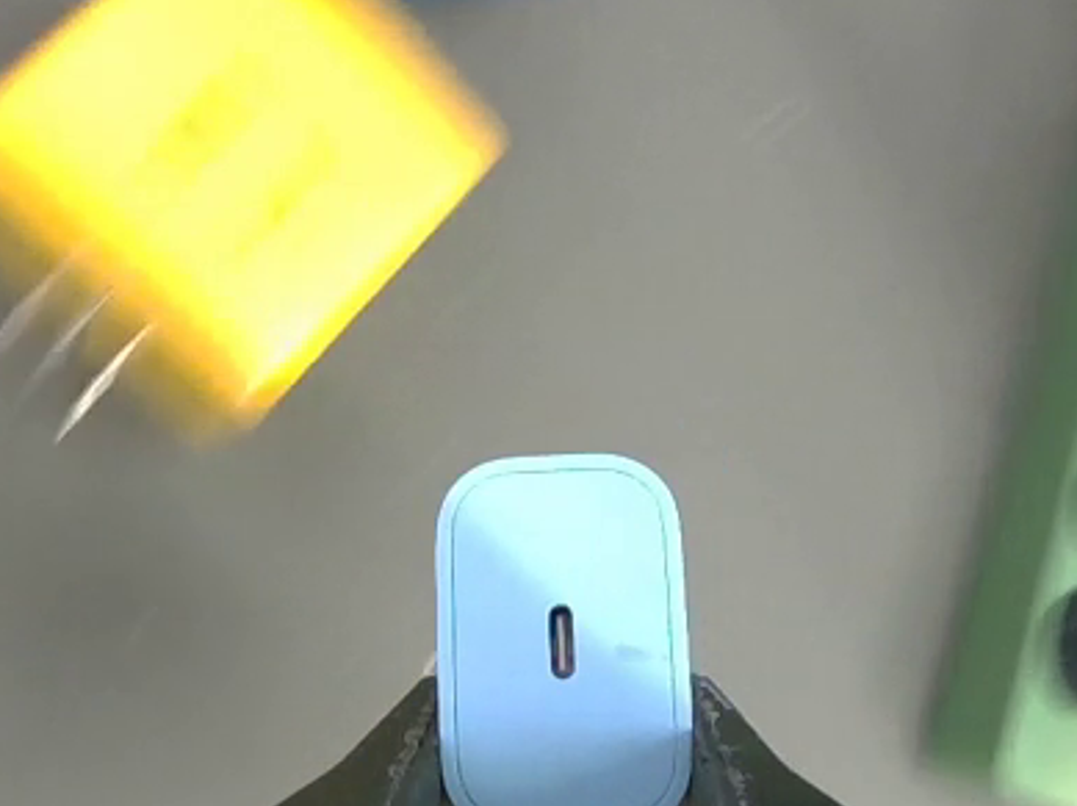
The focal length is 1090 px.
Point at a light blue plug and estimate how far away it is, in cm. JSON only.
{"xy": [560, 583], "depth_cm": 12.7}
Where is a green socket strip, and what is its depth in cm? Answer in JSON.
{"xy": [1059, 610], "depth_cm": 31.0}
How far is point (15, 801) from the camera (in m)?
0.21
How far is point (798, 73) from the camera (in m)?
0.29
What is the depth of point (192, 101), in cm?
16.0
